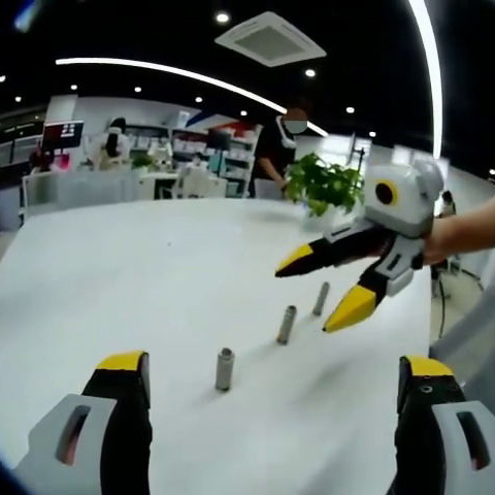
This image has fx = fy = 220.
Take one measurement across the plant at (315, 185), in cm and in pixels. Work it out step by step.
Physical size ≈ 33.6 cm
Edge pixels: (286, 174), (357, 201)
Size in the image = √((357 − 286)² + (201 − 174)²) = 76 px
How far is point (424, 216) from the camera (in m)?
0.18
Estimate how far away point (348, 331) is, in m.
0.32
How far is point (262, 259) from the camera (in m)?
0.53
